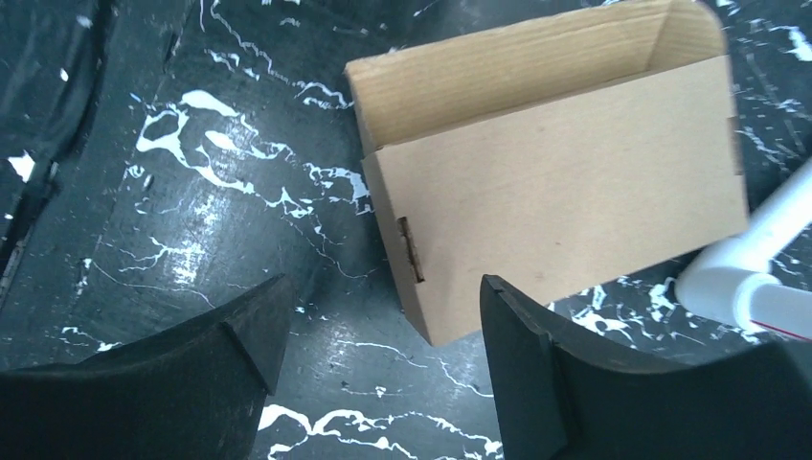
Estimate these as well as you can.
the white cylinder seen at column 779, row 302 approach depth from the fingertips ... 2.1 centimeters
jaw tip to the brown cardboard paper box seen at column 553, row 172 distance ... 9.7 centimeters
